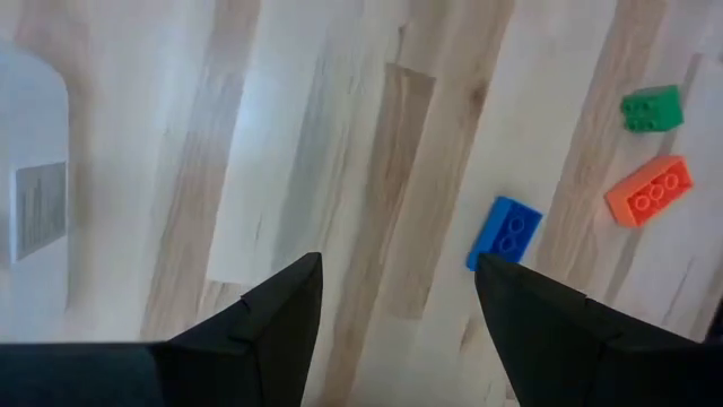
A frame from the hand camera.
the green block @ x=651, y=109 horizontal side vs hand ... right
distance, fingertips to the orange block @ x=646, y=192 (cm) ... 30.0
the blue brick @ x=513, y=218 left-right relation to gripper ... right
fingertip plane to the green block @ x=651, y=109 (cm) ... 19.6
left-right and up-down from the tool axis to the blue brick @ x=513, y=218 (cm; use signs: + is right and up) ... 10.3, -4.9
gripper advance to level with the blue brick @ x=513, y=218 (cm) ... 16.5
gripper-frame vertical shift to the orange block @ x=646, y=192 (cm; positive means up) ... -3.7
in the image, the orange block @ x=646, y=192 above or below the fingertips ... above
